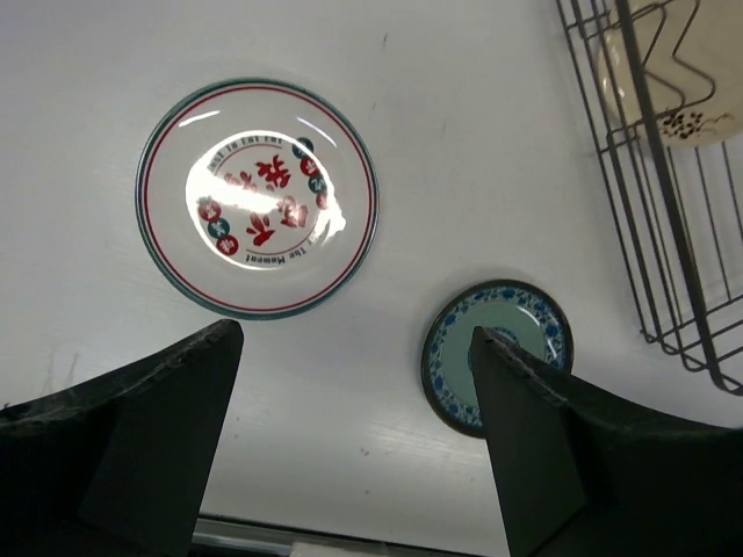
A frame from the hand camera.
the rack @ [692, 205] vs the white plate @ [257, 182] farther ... rack
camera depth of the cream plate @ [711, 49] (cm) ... 35
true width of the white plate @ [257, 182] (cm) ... 18
